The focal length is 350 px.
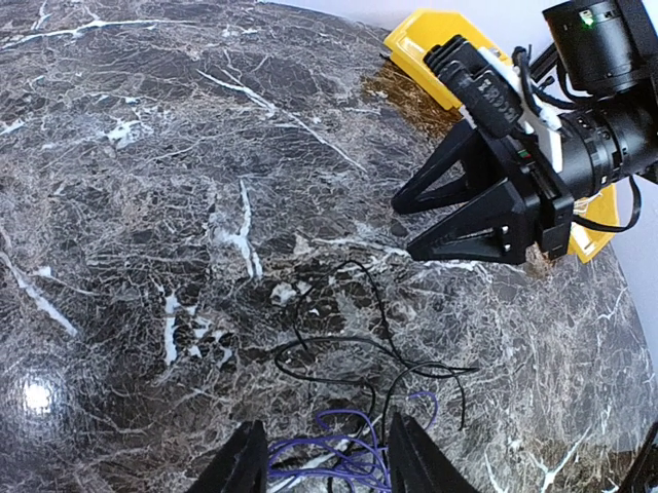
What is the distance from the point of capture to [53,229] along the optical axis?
0.168 m

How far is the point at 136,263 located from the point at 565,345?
39.8 centimetres

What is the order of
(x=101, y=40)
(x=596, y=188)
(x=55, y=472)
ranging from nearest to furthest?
(x=55, y=472), (x=596, y=188), (x=101, y=40)

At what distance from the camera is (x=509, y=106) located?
0.146 m

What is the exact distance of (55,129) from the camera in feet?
0.630

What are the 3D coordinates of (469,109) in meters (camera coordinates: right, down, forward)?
(0.070, -0.066, 0.148)

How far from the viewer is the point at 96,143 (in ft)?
0.663

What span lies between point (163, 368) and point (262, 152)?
6.48 inches

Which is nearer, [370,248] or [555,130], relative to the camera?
[555,130]

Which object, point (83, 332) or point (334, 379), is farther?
point (334, 379)

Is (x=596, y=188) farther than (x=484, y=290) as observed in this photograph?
No

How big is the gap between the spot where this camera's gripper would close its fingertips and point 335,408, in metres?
0.107

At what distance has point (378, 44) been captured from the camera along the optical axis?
16.33 inches

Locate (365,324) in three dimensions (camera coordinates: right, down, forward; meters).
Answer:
(0.029, 0.049, 0.224)

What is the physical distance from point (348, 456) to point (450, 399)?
0.089m

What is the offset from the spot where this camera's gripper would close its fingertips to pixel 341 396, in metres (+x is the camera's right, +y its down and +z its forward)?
(0.010, 0.034, 0.103)

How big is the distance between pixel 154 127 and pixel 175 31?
138 mm

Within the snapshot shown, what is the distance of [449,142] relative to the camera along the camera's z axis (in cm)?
22.2

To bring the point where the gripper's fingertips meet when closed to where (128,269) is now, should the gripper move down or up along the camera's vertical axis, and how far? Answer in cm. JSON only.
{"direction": "up", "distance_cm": 4.2}

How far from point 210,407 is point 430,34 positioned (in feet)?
1.608

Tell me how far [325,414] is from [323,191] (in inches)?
6.08

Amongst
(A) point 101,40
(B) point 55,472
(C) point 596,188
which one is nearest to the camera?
(B) point 55,472

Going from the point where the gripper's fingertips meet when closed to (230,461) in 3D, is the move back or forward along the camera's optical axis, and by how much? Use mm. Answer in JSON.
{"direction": "back", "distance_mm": 23}

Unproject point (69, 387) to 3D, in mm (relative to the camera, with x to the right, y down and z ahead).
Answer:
(-129, 71, 139)

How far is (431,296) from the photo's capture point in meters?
0.256

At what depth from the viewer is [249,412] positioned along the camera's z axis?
0.172m

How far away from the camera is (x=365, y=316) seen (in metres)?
0.226
